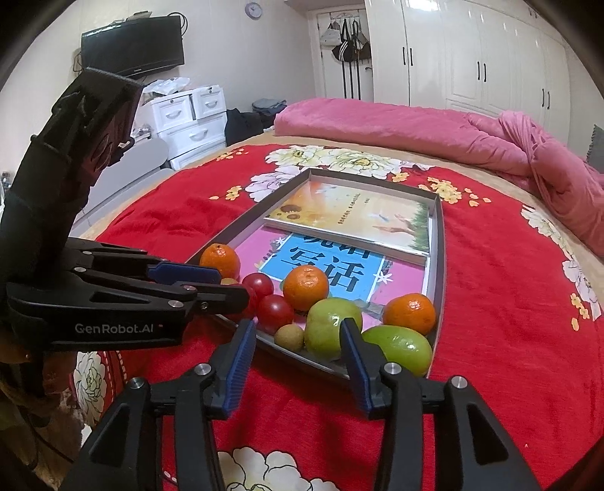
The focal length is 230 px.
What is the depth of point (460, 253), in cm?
22.9
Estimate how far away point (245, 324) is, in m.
0.11
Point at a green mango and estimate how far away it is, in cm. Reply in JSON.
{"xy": [399, 349], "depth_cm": 11.4}
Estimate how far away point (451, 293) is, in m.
0.19
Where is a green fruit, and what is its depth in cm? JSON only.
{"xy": [332, 328], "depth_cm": 14.1}
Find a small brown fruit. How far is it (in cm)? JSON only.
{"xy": [289, 337], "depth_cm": 15.7}
